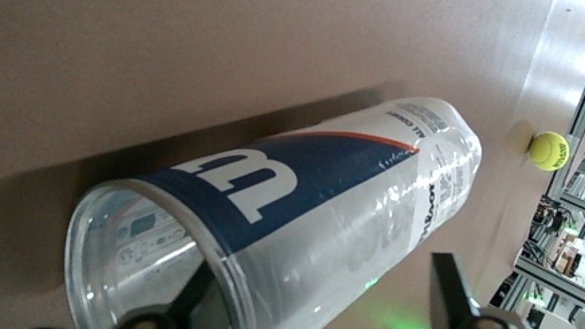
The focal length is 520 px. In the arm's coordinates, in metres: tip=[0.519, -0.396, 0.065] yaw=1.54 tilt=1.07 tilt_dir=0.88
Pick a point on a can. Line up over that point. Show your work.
Can: at (332, 199)
Going straight down, the gripper lands at: (318, 287)
Gap right in the picture ≈ 0.025 m
Gap up in the picture ≈ 0.011 m
Picture right, in the arm's axes = (cos(yaw), sin(yaw)) = (cos(1.54), sin(1.54)) = (0.031, 1.000)
Picture up, in the arm's axes = (-sin(yaw), cos(yaw)) = (-1.000, 0.031)
Move = gap right × picture right + gap up × picture up = 0.025 × (0.031, 1.000) + 0.011 × (-1.000, 0.031) = (-0.010, 0.025) m
Goal = tip + move = (0.519, -0.396) + (-0.010, 0.025) = (0.509, -0.371) m
Distance to move = √((-0.010)² + 0.025²) = 0.027 m
Lined up already (within 0.02 m)? 0.027 ≥ 0.02, so no
